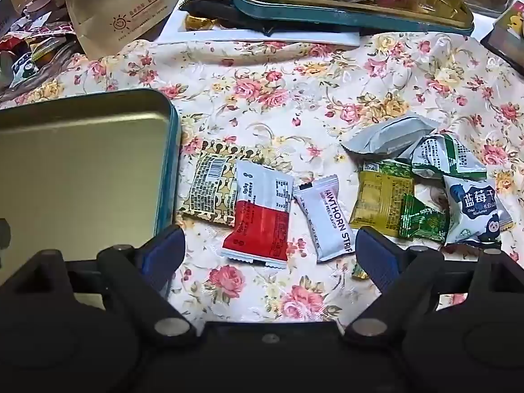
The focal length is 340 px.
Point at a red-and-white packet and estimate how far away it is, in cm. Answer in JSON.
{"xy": [260, 214], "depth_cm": 23.5}
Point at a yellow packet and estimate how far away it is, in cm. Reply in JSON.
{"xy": [382, 200], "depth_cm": 24.4}
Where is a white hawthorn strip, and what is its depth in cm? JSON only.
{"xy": [326, 218], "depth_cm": 23.6}
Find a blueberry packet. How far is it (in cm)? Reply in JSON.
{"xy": [475, 209], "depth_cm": 21.0}
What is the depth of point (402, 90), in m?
0.32
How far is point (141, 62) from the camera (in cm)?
32.9
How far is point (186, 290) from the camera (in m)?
0.22
